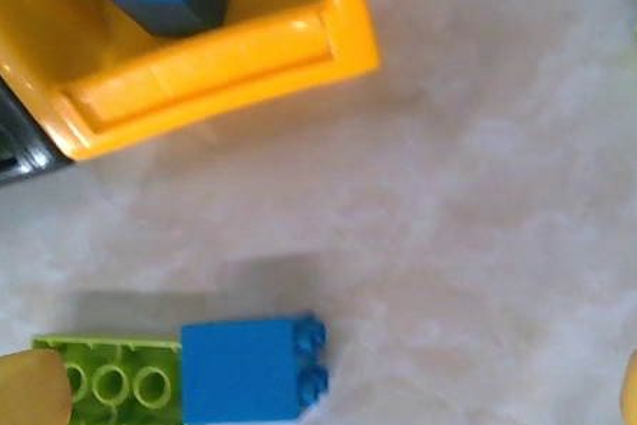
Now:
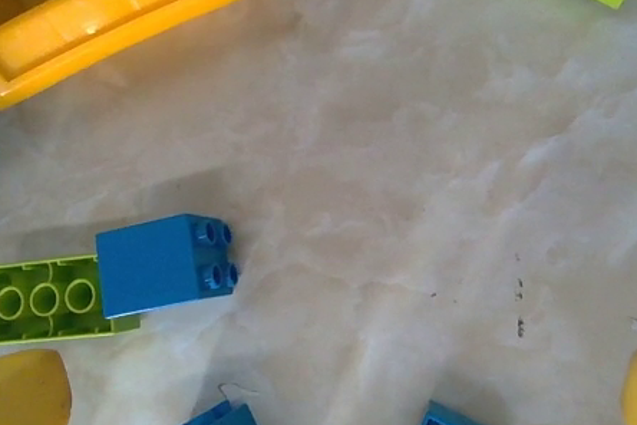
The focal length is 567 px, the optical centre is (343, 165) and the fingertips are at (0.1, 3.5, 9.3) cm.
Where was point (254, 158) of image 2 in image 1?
[357, 247]
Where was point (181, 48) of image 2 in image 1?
[285, 108]
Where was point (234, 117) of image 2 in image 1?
[338, 196]
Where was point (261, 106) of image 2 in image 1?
[371, 189]
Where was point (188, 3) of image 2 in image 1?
[312, 71]
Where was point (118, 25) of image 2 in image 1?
[228, 85]
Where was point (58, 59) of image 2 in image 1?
[154, 115]
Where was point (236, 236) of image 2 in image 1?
[329, 335]
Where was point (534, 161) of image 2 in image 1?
out of view
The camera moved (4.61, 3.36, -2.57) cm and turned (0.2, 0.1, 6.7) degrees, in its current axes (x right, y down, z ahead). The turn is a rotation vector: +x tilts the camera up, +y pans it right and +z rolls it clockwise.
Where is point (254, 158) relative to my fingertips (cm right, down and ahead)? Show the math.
Match in image 1: (357, 247)
Lens distortion: small
Without the rotation = (357, 247) rotated by (-0.2, -0.1, -6.7) degrees = (366, 247)
Disparity in x = 366 - 254 = 112 px
Pixels from centre = 366 - 343 = 23 px
Depth = (focal length · move right - pixels from centre · move ahead) / disparity = (567 · 4.61 - 23 · (-2.57)) / 112 = (2613.87 - (-59.11)) / 112 = 2672.98 / 112 = 23.9 cm
Right of the camera = (x - centre x) · depth / focal length = (254 - 343) · 23.9 / 567 = -3.8 cm
Down from the camera = (y - centre y) · depth / focal length = (158 - 165) · 23.9 / 567 = -0.3 cm
Offset = (right, down, depth) - fingertips = (-3.8, -0.3, 23.9) - (0.1, 3.5, 9.3) = (-3.9, -3.8, 14.6) cm
Between the fingers? no
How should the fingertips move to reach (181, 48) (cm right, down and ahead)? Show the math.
Match in image 1: (285, 108)
Lens distortion: small
Without the rotation = (285, 108) rotated by (-0.2, -0.1, -6.7) degrees = (278, 117)
Disparity in x = 278 - 181 = 97 px
Pixels from centre = 278 - 343 = -65 px
Depth = (focal length · move right - pixels from centre · move ahead) / disparity = (567 · 4.61 - (-65) · (-2.57)) / 97 = (2613.87 - 167.05) / 97 = 2446.82 / 97 = 25.2 cm
Right of the camera = (x - centre x) · depth / focal length = (181 - 343) · 25.2 / 567 = -7.2 cm
Down from the camera = (y - centre y) · depth / focal length = (48 - 165) · 25.2 / 567 = -5.2 cm
Offset = (right, down, depth) - fingertips = (-7.2, -5.2, 25.2) - (0.1, 3.5, 9.3) = (-7.3, -8.7, 15.9) cm
Between the fingers? no
